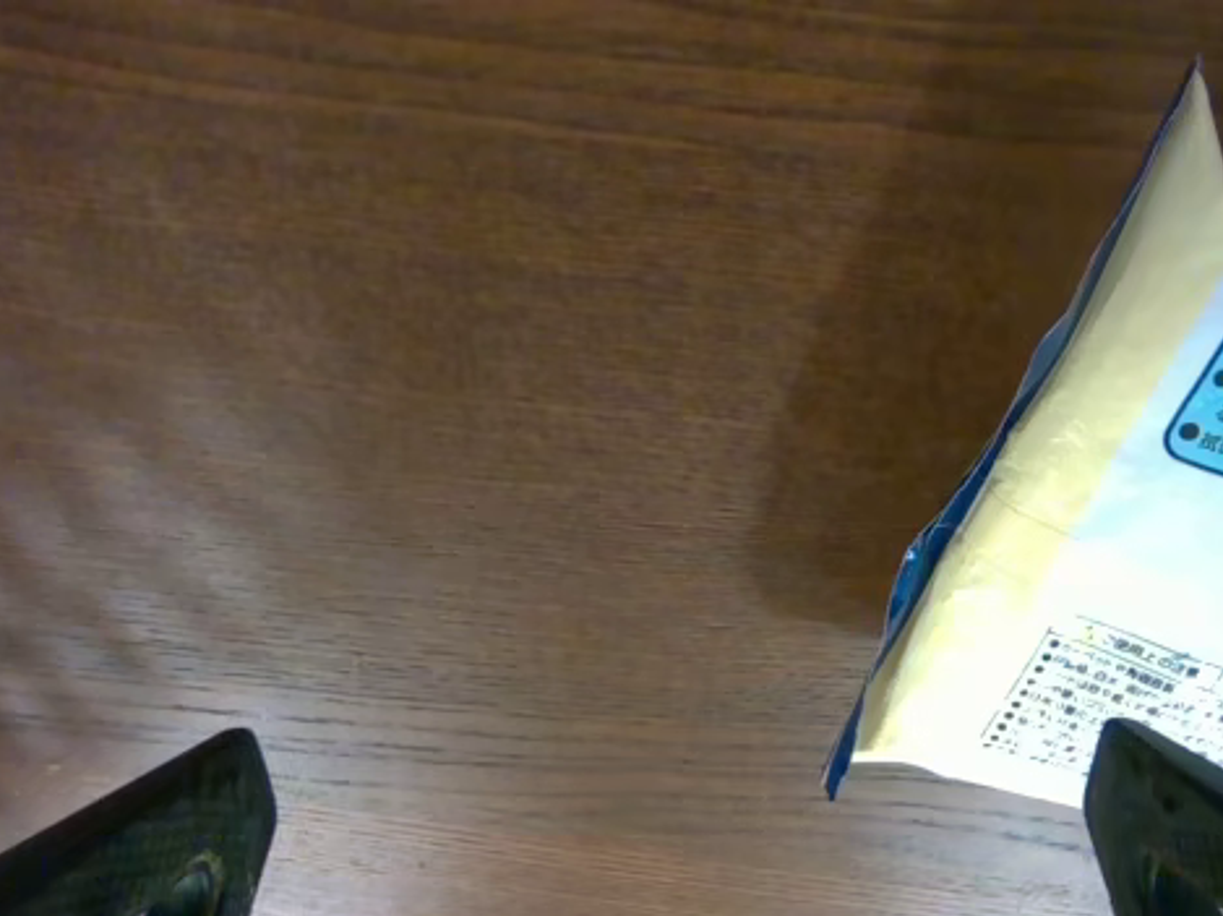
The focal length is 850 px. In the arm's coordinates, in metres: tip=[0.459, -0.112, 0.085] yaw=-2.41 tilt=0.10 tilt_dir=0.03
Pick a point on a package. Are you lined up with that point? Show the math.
Package: at (1208, 564)
Going straight down, the gripper lands at: (715, 468)
Error right in the image ≈ 0.086 m
Error up in the image ≈ -0.002 m
Image right, in the arm's axes = (cos(yaw), sin(yaw)) = (cos(-2.41), sin(-2.41)) = (-0.744, -0.668)
Image up, in the arm's axes = (-sin(yaw), cos(yaw)) = (0.668, -0.744)
Move = error right · image right + error up · image up = 0.086 · (-0.744, -0.668) + (-0.002) · (0.668, -0.744) = (-0.065, -0.056) m
New position = tip + move = (0.459, -0.112) + (-0.065, -0.056) = (0.394, -0.168) m
Distance to move = √((-0.065)² + (-0.056)²) = 0.086 m
Lined up (within 0.02 m)? 0.086 ≥ 0.02, so no
